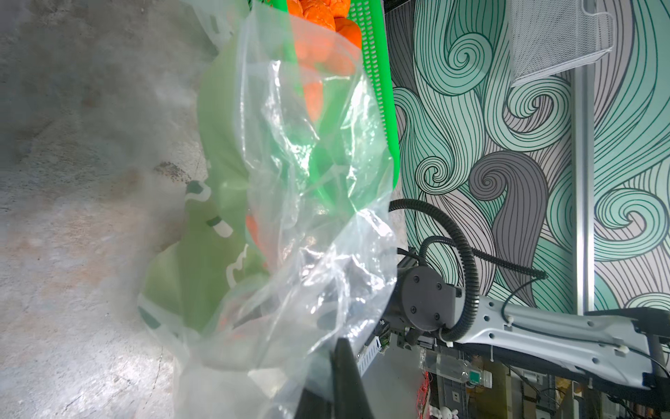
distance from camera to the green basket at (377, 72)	429 mm
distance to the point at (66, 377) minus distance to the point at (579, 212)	-400 mm
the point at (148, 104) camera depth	216 mm
